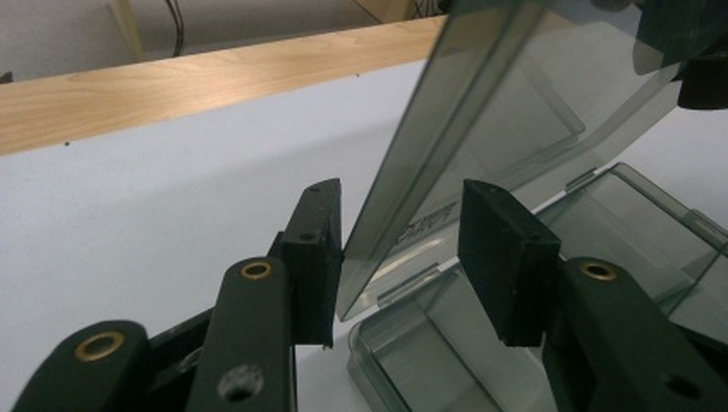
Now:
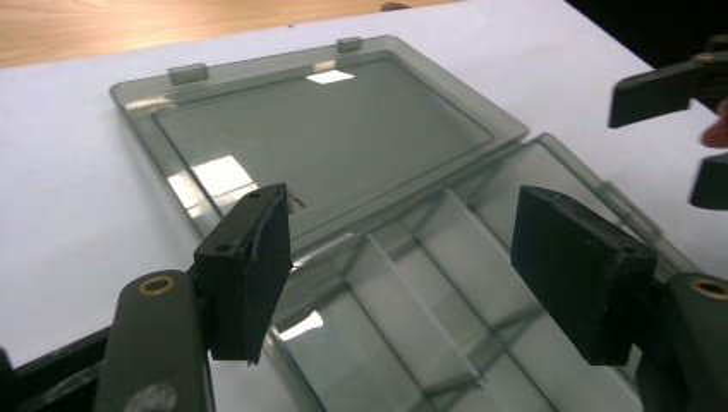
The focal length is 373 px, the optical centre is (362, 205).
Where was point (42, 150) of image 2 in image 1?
[158, 195]
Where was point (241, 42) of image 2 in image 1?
[315, 92]
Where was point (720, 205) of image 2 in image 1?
moved
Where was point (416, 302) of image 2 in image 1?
hidden
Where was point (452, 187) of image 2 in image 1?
hidden
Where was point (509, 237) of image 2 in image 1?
hidden
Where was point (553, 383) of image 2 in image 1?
out of view
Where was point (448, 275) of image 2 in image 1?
hidden
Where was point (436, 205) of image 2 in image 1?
hidden
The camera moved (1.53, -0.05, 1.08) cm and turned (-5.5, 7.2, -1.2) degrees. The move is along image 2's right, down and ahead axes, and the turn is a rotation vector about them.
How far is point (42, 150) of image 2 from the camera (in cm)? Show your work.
Match in image 1: (158, 195)
Lens distortion: small
Without the rotation = (158, 195) rotated by (5.5, -7.2, 1.2) degrees = (91, 151)
Shift in x = 91 − 42 = 49 px
Pixels from centre = 91 − 362 = -271 px
Depth = (focal length × move right − pixels from centre × move ahead) ÷ shift = (373 × 1.53 − (-271) × 1.08) ÷ 49 = (570.69 − (-292.68)) ÷ 49 = 863.37 ÷ 49 = 17.6 cm
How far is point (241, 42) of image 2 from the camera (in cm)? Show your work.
Match in image 1: (315, 92)
Lens distortion: small
Without the rotation = (315, 92) rotated by (5.5, -7.2, 1.2) degrees = (267, 47)
Shift in x = 267 − 241 = 26 px
Pixels from centre = 267 − 362 = -95 px
Depth = (focal length × move right − pixels from centre × move ahead) ÷ shift = (373 × 1.53 − (-95) × 1.08) ÷ 26 = (570.69 − (-102.6)) ÷ 26 = 673.29 ÷ 26 = 25.9 cm
